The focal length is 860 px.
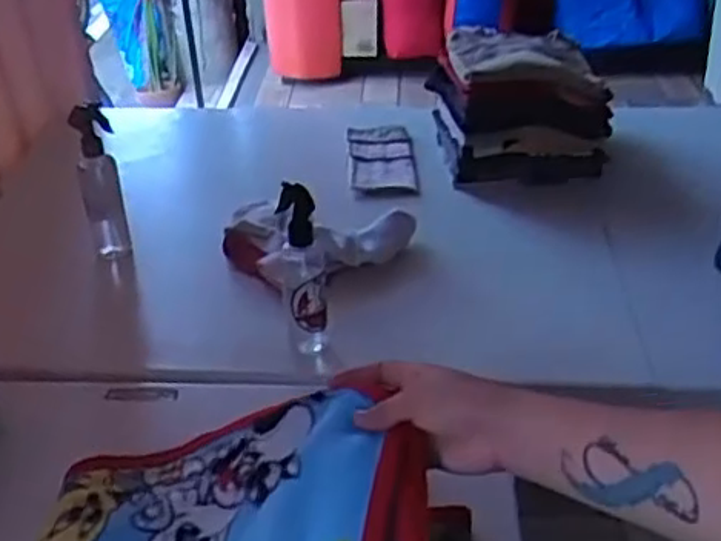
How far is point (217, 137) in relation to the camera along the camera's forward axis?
1.472m

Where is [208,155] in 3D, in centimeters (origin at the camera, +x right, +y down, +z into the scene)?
(-26.4, -19.8, 147.4)

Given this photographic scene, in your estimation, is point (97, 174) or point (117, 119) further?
point (117, 119)

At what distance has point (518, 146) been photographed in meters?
1.202

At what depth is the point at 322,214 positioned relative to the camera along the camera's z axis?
48.88 inches

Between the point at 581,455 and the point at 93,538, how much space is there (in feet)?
1.256

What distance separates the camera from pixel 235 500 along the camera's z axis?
0.638 m

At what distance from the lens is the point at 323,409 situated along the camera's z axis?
0.634 m

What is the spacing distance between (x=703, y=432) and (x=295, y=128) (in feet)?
3.585

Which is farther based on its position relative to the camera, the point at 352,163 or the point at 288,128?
the point at 288,128

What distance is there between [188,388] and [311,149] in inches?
27.13

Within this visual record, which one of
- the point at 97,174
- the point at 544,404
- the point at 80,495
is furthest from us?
the point at 97,174

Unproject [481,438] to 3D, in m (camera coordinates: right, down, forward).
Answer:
(0.079, 0.110, 0.559)

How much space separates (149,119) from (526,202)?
2.143 ft

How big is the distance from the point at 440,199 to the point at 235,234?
0.985ft

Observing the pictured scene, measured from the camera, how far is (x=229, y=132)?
1455 millimetres

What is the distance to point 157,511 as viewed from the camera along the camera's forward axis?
662mm

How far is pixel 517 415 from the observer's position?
21.43 inches

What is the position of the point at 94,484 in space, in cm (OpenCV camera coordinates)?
(-22.0, 17.7, 70.2)

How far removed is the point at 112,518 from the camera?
669mm

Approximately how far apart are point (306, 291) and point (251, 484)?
29.4 centimetres

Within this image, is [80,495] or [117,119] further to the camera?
[117,119]

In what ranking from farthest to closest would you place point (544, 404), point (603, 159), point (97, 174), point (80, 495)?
1. point (603, 159)
2. point (97, 174)
3. point (80, 495)
4. point (544, 404)
